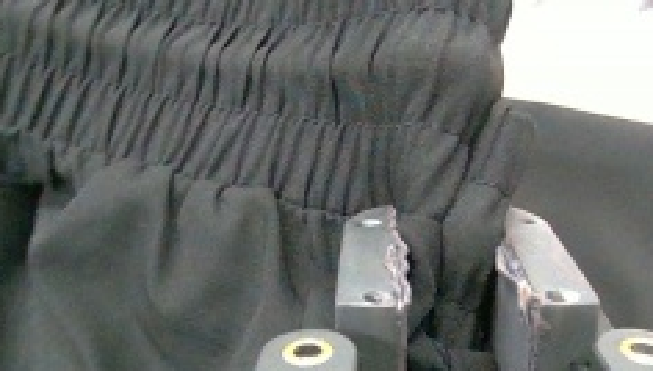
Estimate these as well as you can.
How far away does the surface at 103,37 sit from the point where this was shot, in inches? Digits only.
6.9
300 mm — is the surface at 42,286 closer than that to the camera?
yep
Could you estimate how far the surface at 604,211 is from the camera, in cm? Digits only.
24.6
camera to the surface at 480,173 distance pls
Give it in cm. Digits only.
10.5
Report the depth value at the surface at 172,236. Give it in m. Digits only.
0.148
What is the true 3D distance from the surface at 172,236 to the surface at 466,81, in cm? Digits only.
8.1
